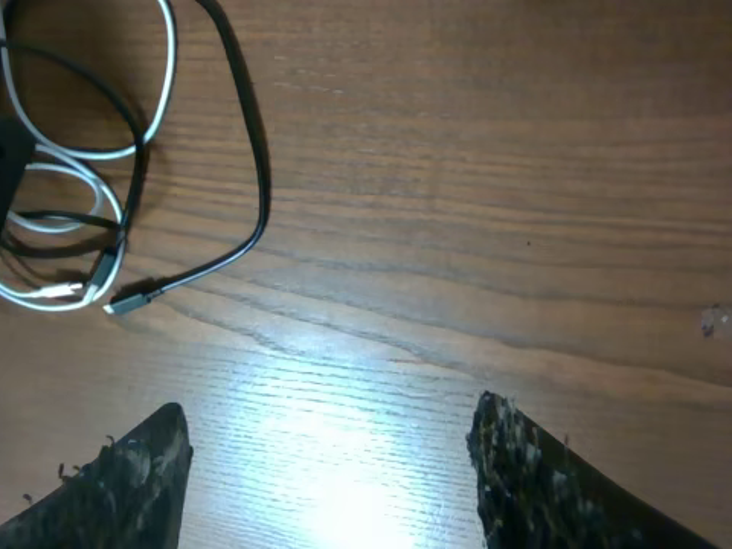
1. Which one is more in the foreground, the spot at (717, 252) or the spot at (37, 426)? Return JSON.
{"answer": "spot at (717, 252)"}
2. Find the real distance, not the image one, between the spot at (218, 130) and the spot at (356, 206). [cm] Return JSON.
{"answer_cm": 8.2}
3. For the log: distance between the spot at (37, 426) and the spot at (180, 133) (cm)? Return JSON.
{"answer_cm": 21.6}
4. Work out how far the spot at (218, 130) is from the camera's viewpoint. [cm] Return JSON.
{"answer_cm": 25.2}
